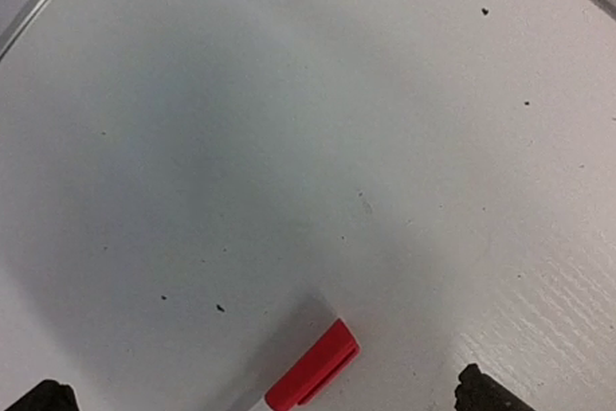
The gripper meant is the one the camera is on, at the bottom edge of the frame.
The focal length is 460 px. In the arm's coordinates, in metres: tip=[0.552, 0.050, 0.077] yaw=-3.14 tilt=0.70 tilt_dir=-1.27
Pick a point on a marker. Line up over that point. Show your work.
Marker: pixel (336, 348)
Spot straight below the gripper: (314, 355)
Error right in the image ~ 0.008 m
Error up in the image ~ 0.003 m
Image right, in the arm's axes = (cos(yaw), sin(yaw)) = (cos(-3.14), sin(-3.14)) = (-1.000, -0.002)
Image up, in the arm's axes = (-sin(yaw), cos(yaw)) = (0.002, -1.000)
Move = error right * image right + error up * image up = 0.008 * (-1.000, -0.002) + 0.003 * (0.002, -1.000) = (-0.008, -0.003) m
Goal = tip + move = (0.552, 0.050) + (-0.008, -0.003) = (0.544, 0.047) m
Length of the move = sqrt((-0.008)**2 + (-0.003)**2) = 0.009 m
Lined up before moving (within 0.02 m)? 0.009 < 0.02, so yes
